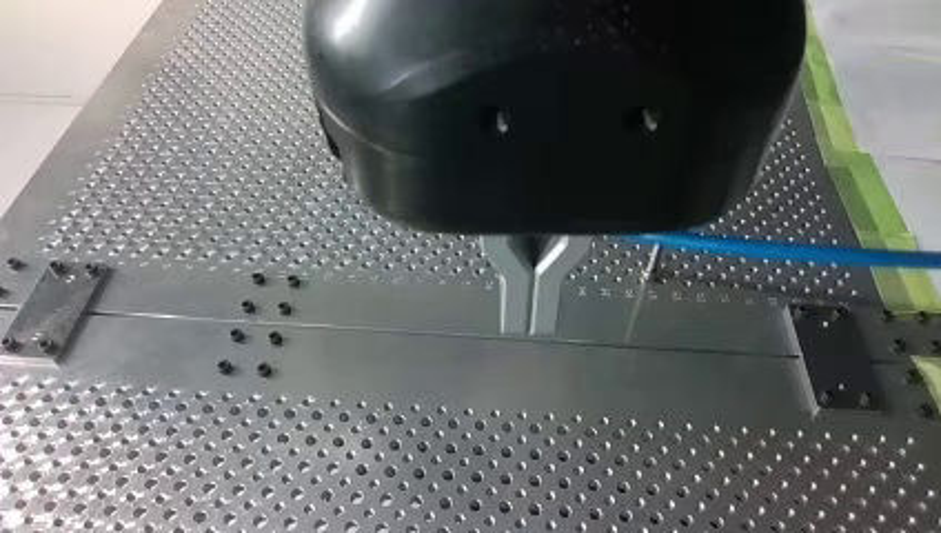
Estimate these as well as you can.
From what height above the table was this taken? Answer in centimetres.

43.9

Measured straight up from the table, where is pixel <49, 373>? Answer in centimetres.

0.0

